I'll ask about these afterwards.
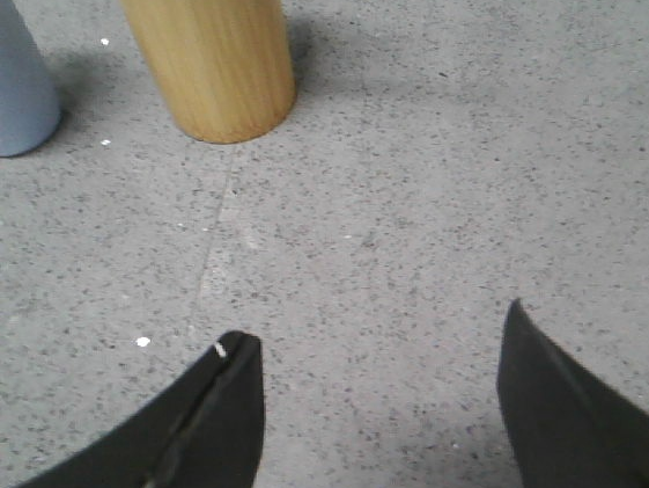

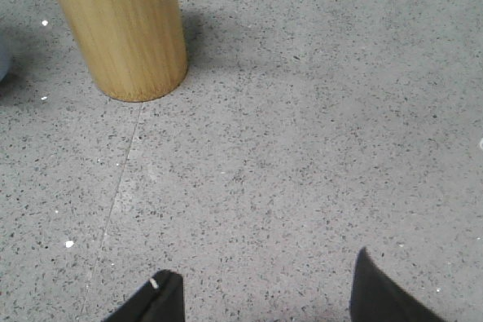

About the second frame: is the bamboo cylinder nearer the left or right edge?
left
